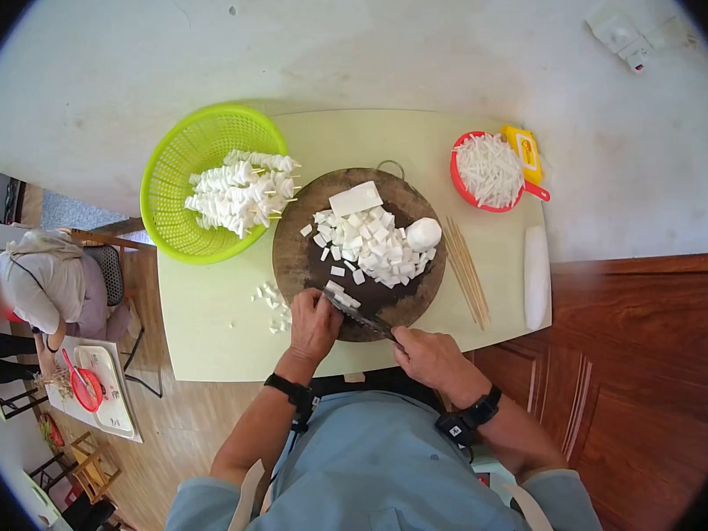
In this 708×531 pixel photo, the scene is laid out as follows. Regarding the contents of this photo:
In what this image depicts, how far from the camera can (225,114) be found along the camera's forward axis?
445 millimetres

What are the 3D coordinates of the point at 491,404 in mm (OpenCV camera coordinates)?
(194, 197, 314)

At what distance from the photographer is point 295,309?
1.491 ft

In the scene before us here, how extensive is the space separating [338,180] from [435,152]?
9.61 inches

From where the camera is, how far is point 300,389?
15.68 inches

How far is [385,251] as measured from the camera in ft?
1.54

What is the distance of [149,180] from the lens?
16.35 inches

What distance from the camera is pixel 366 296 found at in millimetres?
506

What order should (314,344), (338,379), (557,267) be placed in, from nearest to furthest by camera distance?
(314,344), (557,267), (338,379)

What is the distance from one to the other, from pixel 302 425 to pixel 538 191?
696 millimetres

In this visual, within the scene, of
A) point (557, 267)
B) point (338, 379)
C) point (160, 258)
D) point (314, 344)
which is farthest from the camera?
point (338, 379)

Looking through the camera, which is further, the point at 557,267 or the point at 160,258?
the point at 557,267

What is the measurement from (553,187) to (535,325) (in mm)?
361

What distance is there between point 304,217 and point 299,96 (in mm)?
258

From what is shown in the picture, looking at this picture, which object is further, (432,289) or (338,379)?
(338,379)

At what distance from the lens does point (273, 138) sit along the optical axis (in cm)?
44.7

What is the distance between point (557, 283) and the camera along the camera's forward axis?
0.57m

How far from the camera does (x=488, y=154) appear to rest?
0.46 meters

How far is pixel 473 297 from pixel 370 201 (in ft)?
1.03

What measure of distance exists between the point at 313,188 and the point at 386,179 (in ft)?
0.47

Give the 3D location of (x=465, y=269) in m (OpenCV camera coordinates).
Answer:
(0.245, 0.010, 0.569)

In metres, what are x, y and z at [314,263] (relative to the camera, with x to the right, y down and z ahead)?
(-0.071, -0.004, 0.496)

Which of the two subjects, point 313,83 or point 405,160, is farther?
point 405,160
